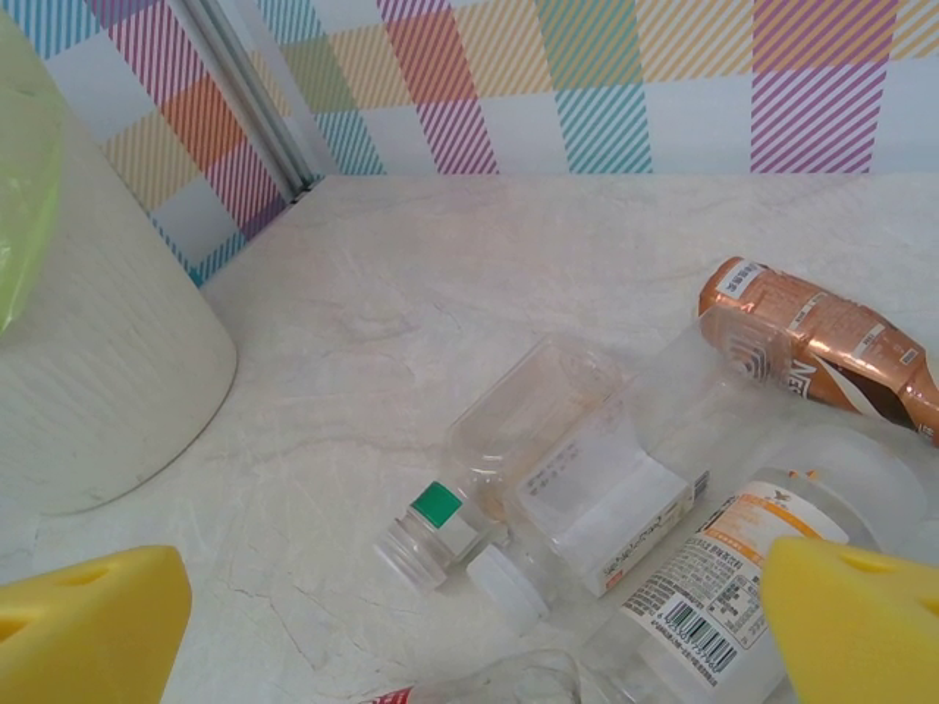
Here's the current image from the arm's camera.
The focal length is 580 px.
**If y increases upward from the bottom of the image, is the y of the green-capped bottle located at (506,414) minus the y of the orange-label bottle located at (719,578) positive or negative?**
positive

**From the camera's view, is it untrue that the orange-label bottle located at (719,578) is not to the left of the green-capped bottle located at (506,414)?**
no

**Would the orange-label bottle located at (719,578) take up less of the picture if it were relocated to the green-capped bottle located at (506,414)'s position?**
yes

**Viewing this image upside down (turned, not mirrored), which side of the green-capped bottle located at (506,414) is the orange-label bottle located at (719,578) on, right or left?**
left

